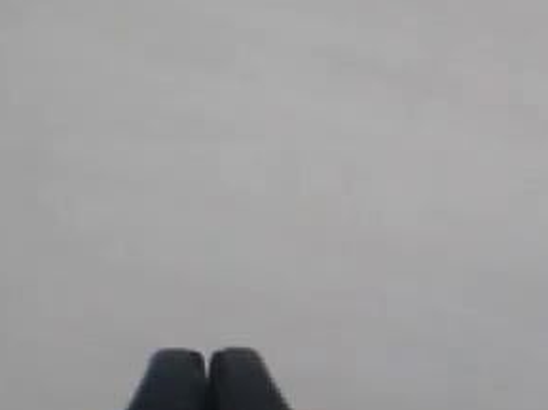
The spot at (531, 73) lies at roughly 19 inches from the camera.
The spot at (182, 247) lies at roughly 17 inches from the camera.
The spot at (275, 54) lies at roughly 19 inches from the camera.
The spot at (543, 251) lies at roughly 18 inches from the camera.
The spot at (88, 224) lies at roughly 17 inches from the camera.
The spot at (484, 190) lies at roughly 18 inches from the camera.
